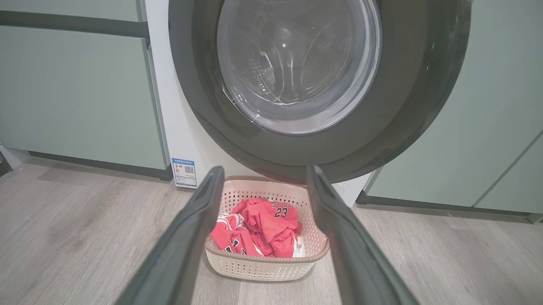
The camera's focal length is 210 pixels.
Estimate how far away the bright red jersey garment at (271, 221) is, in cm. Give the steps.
True size: about 17.7 cm
Opposite edges: (254, 198), (293, 250)
Apparent size = sqrt((293 - 254)^2 + (250 - 198)^2) = 65 px
Depth = focal length * true size / apparent size = 210 * 17.7 / 65 = 57.2 cm
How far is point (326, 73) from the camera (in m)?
0.48
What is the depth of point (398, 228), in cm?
72.7
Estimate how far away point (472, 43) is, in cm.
42.4
